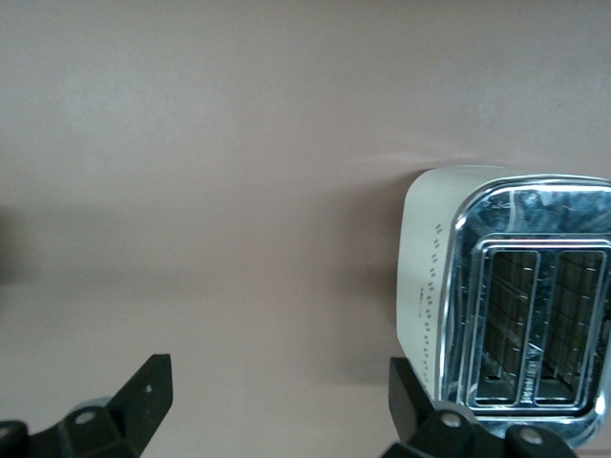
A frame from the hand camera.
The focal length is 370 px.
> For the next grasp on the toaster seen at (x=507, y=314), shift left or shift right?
right
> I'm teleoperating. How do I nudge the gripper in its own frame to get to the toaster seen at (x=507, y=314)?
right: 0.192 m; down: 0.035 m; forward: 0.162 m
